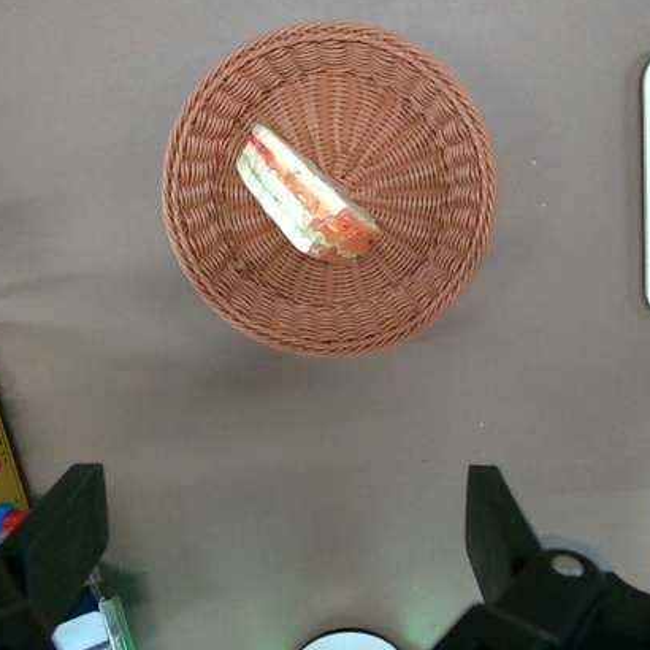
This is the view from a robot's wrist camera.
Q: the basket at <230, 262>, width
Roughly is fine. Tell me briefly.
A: Around 29 cm, I'd say.
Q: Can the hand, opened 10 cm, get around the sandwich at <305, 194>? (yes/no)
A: Yes.
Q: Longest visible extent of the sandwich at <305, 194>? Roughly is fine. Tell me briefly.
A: About 14 cm, I think.
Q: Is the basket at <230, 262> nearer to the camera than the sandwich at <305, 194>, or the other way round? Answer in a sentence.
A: The nearer one is the sandwich.
